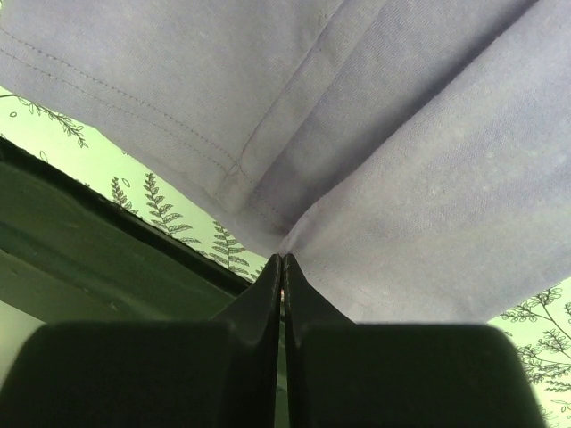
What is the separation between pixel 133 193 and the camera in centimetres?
17.5

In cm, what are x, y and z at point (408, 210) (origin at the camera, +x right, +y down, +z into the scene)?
(5.0, -0.3, 14.4)

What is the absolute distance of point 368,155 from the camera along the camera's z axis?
14.0cm

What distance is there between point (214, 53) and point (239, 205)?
6.5 cm

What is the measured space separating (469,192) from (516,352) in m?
0.116

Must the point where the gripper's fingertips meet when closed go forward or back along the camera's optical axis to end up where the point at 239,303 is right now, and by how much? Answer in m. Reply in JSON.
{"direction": "back", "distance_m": 0.056}

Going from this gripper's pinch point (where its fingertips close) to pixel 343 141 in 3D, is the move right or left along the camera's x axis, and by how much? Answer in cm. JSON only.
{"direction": "right", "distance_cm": 2.4}

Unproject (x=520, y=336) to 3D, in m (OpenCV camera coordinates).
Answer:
(0.125, 0.063, 0.184)

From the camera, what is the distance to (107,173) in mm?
171

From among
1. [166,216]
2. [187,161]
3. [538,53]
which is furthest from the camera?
[166,216]

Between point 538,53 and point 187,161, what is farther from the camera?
point 187,161

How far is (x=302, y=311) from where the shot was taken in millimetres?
88

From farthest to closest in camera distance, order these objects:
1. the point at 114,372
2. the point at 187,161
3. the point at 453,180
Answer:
the point at 187,161
the point at 453,180
the point at 114,372

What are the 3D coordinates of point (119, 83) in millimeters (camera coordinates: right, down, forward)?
(-66, -53, 138)

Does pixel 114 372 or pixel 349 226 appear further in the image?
pixel 349 226

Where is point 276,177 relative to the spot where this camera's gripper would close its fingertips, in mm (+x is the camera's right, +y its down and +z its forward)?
(-3, -37, 5)

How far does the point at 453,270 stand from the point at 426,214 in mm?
35

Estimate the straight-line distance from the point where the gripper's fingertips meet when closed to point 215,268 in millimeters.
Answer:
60

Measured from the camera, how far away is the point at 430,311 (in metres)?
0.176

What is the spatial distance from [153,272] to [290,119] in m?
0.126

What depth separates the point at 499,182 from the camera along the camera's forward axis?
0.132 meters

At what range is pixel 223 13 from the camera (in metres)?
0.119

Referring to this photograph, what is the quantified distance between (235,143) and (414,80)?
0.073 metres

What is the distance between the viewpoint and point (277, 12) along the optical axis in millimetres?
116

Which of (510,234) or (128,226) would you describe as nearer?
(510,234)

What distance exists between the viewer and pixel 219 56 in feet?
0.421

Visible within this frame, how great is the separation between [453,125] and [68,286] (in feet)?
0.778
